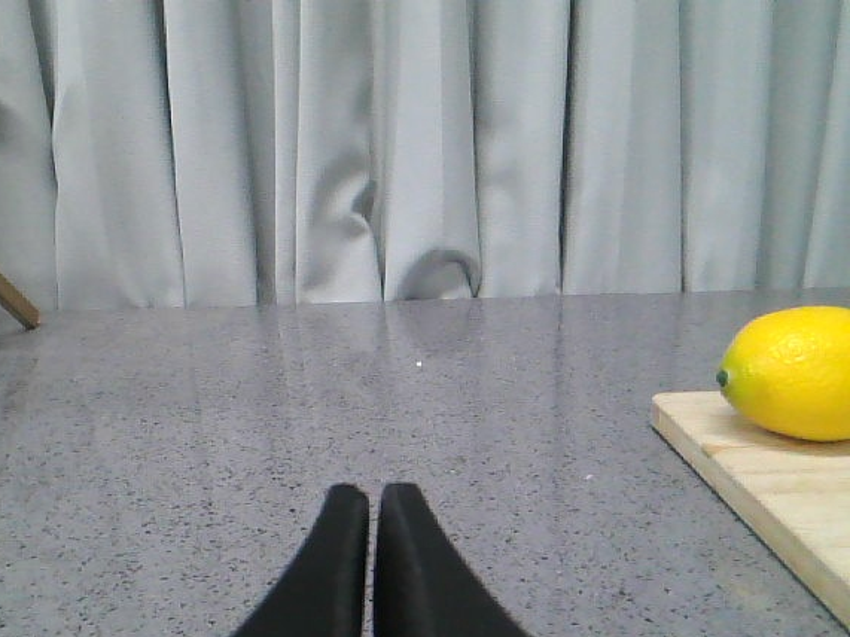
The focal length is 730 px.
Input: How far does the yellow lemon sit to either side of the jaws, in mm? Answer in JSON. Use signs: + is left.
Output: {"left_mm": -189}
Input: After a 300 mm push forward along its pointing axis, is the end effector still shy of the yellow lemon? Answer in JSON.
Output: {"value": false}
